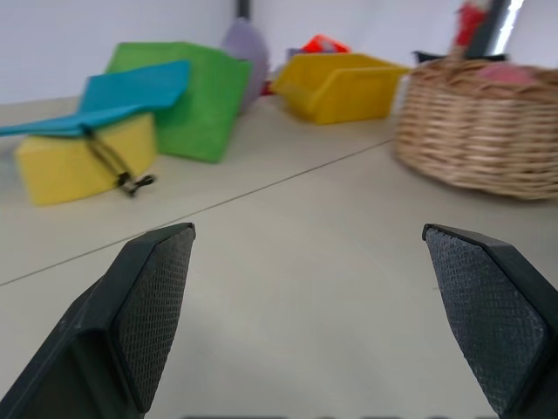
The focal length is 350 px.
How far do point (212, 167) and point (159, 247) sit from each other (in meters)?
0.291

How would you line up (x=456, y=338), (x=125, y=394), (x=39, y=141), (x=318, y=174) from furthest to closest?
(x=318, y=174) → (x=39, y=141) → (x=456, y=338) → (x=125, y=394)

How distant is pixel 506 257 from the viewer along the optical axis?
2.87 inches

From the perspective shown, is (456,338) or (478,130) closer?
(456,338)

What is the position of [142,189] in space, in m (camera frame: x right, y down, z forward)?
(-0.124, -0.019, 0.312)

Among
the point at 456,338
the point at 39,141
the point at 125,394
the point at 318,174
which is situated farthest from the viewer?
the point at 318,174

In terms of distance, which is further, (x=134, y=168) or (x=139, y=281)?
(x=134, y=168)

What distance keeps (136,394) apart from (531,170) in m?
0.339

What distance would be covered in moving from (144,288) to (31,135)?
0.976 feet

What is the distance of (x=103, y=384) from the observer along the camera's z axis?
0.060m

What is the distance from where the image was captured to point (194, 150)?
37.1 centimetres

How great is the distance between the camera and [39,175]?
27.5cm

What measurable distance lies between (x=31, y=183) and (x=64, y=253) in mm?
84

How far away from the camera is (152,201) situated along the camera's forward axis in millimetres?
296

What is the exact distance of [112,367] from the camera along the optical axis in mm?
61

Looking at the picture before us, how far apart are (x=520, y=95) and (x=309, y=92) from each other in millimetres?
267

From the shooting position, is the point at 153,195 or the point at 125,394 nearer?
the point at 125,394

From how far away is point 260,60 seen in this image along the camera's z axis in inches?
18.17

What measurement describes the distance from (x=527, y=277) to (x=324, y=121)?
0.454 metres

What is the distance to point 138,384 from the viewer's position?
0.066 m

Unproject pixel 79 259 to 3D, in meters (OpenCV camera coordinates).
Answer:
(-0.134, 0.033, 0.230)

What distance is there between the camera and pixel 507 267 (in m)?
0.070

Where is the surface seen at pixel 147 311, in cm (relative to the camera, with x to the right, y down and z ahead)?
(-2.7, 2.1, 7.0)
